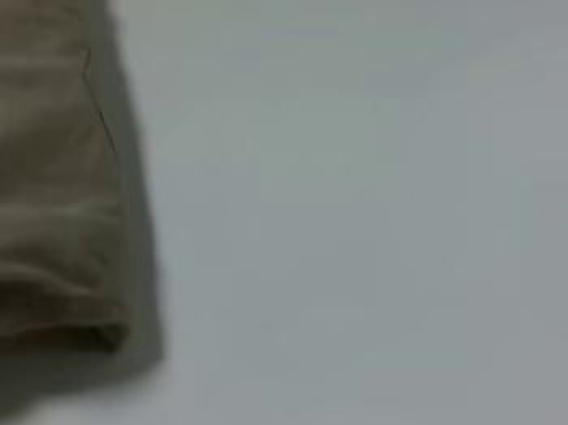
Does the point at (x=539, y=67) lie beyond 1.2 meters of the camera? nope
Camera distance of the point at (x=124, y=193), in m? about 0.470 meters
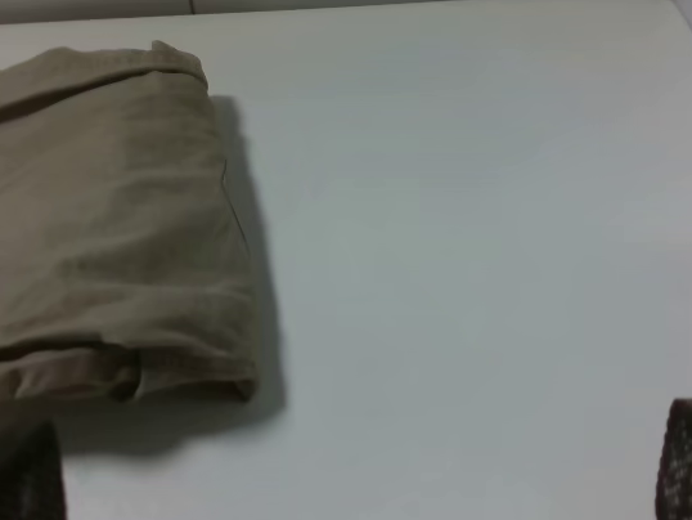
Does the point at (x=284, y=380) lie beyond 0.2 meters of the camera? yep
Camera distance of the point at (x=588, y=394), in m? about 0.412 meters
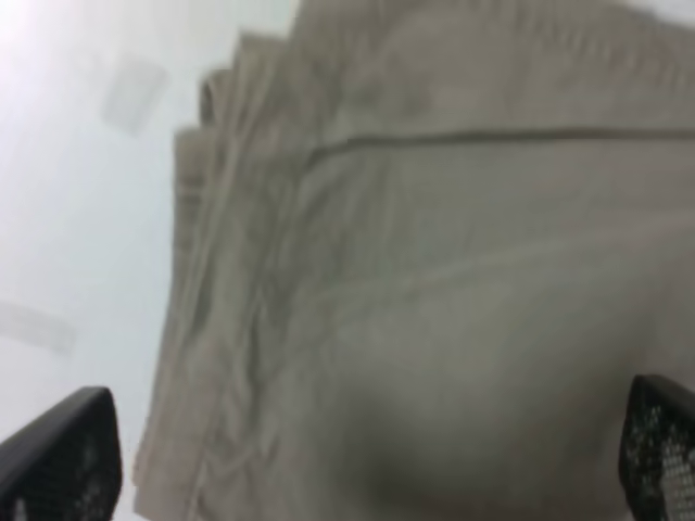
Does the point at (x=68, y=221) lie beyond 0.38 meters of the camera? nope
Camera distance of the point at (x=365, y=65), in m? about 0.273 meters
